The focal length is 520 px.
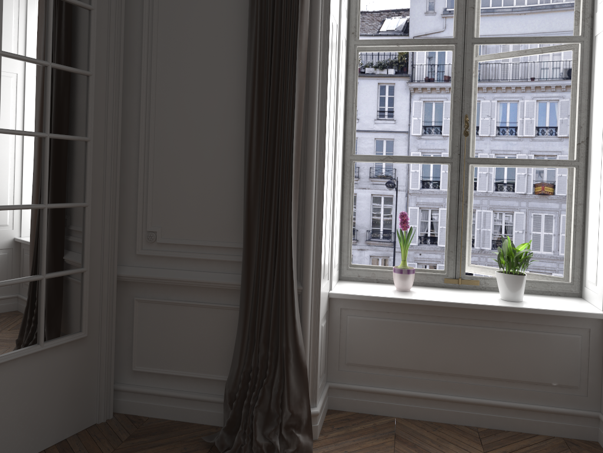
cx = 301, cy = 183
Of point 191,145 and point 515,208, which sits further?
point 515,208

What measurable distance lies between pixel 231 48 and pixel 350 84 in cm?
87

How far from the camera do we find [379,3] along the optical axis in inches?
241

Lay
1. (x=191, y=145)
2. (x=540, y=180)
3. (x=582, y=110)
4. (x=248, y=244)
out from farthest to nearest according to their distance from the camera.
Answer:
1. (x=540, y=180)
2. (x=582, y=110)
3. (x=191, y=145)
4. (x=248, y=244)

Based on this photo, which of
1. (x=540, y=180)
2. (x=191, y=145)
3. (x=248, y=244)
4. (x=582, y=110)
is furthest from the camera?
(x=540, y=180)

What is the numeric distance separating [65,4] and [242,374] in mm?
2031

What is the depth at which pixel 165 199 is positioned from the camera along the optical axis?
2.88 m

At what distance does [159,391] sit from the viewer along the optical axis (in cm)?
285

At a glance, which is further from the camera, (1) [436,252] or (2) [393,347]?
(1) [436,252]

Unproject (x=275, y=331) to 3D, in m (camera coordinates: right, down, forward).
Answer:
(-0.13, 0.74, 2.63)

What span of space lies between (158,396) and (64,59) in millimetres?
1834

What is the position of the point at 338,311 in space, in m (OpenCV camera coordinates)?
(0.22, 0.75, 3.05)

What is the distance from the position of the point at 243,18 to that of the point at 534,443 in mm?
2715

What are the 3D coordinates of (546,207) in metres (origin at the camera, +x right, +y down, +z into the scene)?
(2.70, 0.26, 5.72)

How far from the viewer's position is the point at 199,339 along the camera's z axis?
284 centimetres

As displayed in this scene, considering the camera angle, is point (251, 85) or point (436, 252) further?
point (436, 252)

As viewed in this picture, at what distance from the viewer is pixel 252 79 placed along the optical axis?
2657 mm

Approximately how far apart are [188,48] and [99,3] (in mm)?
490

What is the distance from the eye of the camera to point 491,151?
19.3ft

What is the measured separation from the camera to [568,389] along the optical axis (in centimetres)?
281

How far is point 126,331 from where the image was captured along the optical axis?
9.61ft

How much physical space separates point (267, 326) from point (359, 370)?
2.41ft

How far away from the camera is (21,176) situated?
2346 millimetres
